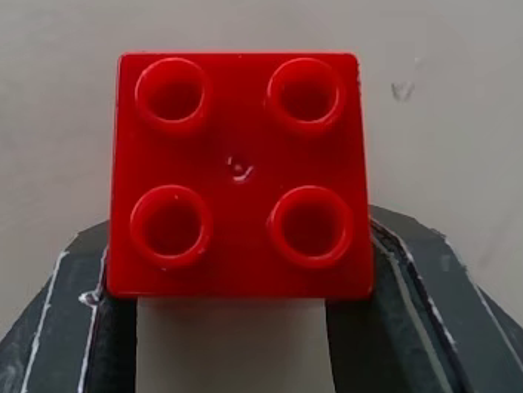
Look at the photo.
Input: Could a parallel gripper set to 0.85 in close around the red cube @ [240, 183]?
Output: no
